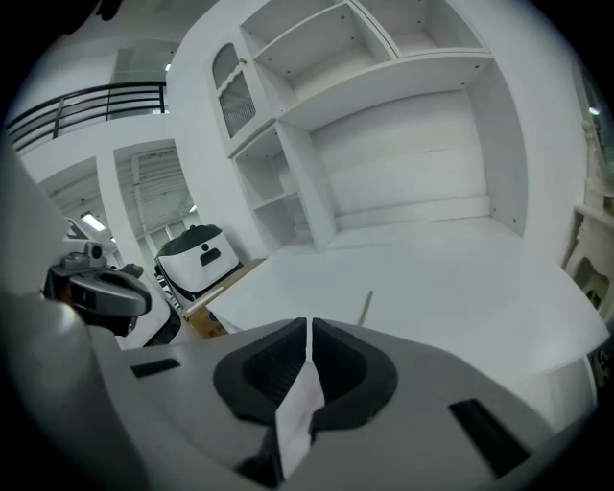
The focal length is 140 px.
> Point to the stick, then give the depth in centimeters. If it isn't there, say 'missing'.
(366, 308), 25 cm
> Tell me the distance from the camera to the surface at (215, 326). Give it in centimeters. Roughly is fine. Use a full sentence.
In camera coordinates, the surface at (215, 326) has a depth of 65 cm.
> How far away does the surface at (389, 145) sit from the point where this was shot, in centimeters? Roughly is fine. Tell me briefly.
The surface at (389, 145) is at a depth of 46 cm.
